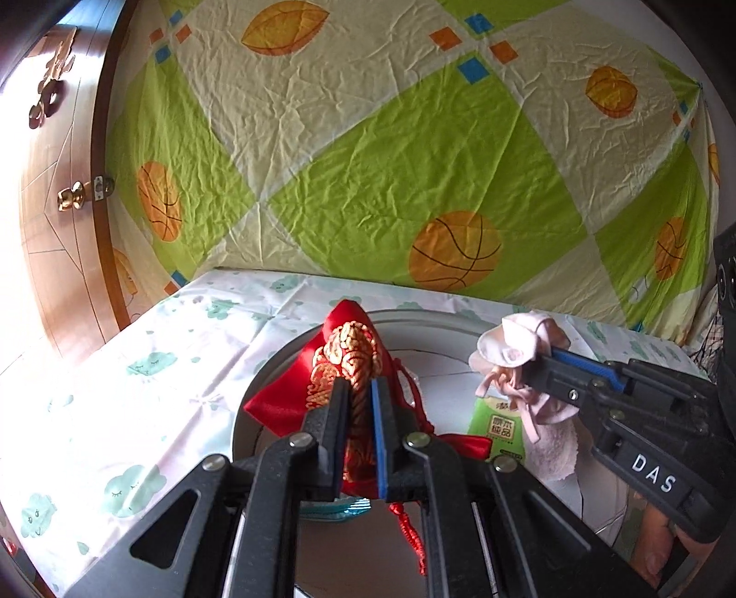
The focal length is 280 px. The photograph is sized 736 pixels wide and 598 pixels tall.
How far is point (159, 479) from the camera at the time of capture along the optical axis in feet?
0.468

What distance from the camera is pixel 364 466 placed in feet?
0.345

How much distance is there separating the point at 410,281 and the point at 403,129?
0.796ft

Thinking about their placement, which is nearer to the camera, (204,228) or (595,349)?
(595,349)

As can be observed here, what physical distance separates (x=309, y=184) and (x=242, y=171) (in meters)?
0.118

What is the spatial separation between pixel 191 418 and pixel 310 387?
0.151 metres

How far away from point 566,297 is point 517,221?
0.207 metres

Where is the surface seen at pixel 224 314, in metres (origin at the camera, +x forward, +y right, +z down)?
(0.359, -0.188, 0.000)

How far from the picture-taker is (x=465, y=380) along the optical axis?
0.273m

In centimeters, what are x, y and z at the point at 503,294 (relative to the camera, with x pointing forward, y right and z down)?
(45.9, 25.8, -3.6)

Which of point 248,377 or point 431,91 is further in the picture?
point 431,91

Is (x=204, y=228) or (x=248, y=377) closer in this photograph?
(x=248, y=377)

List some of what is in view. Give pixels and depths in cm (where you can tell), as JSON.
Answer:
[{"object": "cloud-print tablecloth", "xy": [138, 368], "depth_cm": 24.0}, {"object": "round metal basin", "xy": [414, 317], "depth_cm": 27.2}, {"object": "green tissue pack", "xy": [499, 428]}, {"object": "pink cloth", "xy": [515, 345], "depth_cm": 13.5}, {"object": "wooden door", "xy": [60, 184]}, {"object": "green patterned sheet", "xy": [391, 161], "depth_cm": 35.4}]

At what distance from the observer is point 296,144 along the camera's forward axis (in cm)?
35.5

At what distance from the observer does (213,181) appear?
0.393 m

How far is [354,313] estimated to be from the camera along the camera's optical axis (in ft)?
0.494

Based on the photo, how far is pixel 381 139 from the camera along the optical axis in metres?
0.339

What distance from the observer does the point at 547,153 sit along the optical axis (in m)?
0.303
